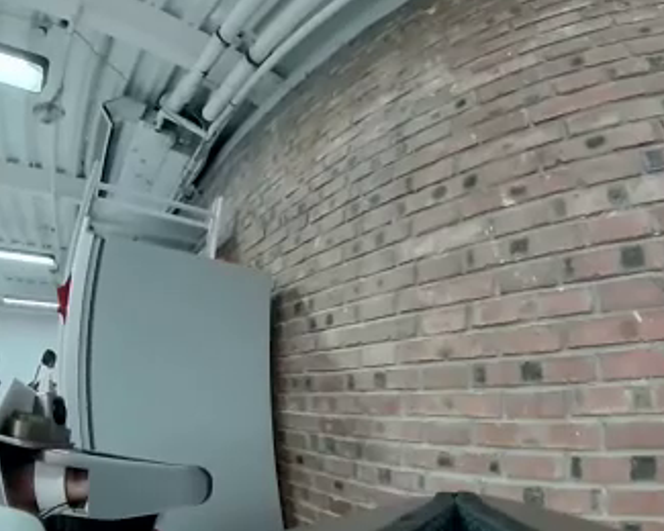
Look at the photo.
- depth of the spot at pixel [266, 80]: 165 centimeters
- depth of the spot at pixel [368, 325]: 75 centimeters
- depth of the spot at pixel [546, 252]: 46 centimeters
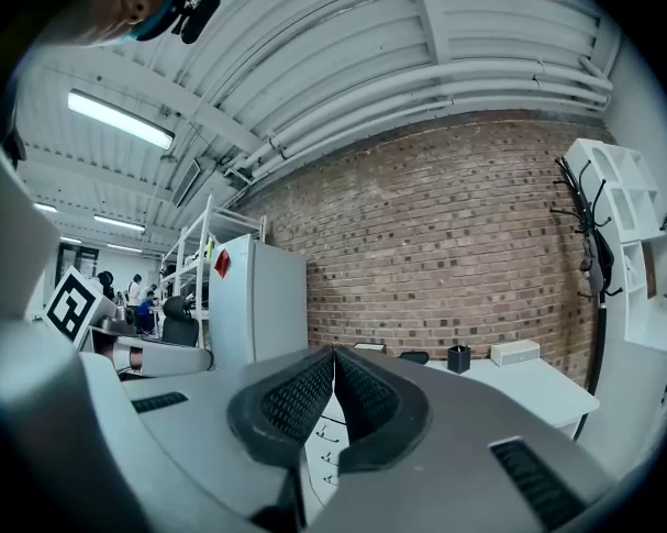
- depth of the spot at pixel [244, 385]: 6 centimeters
- depth of the spot at pixel [379, 137]: 120 centimeters
- depth of the spot at pixel [475, 348]: 74 centimeters
